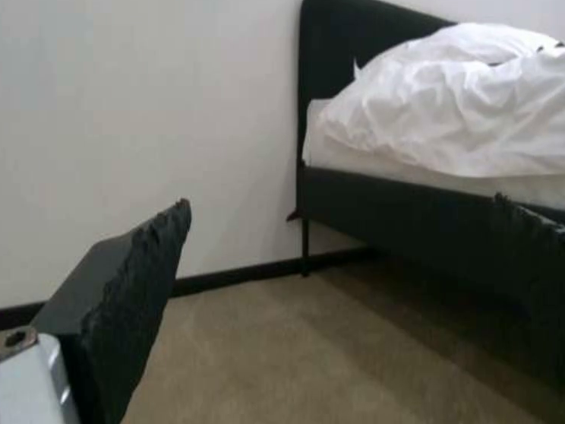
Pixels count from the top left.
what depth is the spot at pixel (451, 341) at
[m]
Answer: Roughly 0.982 meters.
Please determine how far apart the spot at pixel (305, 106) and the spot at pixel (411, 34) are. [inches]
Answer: Roughly 21.2 inches.
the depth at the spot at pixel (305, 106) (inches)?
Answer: Roughly 56.0 inches.
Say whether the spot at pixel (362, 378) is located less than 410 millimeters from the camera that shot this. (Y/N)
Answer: N.
